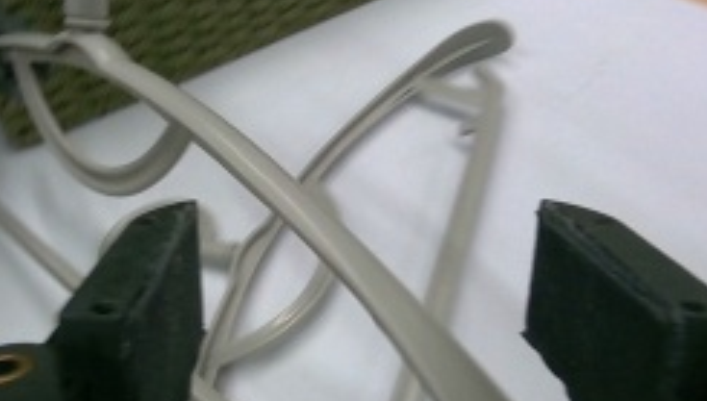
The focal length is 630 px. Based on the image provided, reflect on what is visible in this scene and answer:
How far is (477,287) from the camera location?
0.288m

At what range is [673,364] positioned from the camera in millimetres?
74

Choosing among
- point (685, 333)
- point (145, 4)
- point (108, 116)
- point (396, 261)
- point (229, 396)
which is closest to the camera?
point (685, 333)

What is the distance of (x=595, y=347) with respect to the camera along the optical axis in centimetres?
8.8

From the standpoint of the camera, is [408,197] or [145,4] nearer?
[408,197]

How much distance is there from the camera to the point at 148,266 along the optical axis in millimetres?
80

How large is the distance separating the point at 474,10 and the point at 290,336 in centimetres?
29.0

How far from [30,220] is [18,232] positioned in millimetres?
11

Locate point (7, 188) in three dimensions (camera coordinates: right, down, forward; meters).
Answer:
(-0.216, -0.007, 0.375)

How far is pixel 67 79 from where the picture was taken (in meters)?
0.388

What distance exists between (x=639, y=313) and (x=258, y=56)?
402 millimetres

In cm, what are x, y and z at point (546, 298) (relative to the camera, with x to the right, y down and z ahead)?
(3.1, 1.6, 10.2)

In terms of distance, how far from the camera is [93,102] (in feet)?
1.331

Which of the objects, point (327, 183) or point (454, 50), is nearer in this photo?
point (327, 183)

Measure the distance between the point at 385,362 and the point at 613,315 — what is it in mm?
190

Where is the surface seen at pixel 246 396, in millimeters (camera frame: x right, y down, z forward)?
(-45, 82, 259)

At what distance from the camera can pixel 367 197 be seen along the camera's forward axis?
0.336 m

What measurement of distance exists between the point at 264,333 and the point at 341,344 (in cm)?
3.4

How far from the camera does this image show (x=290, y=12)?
451mm

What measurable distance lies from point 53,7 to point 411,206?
243mm

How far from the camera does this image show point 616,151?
34.1 cm

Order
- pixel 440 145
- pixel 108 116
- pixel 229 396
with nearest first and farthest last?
1. pixel 229 396
2. pixel 440 145
3. pixel 108 116

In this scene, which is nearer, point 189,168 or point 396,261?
point 396,261
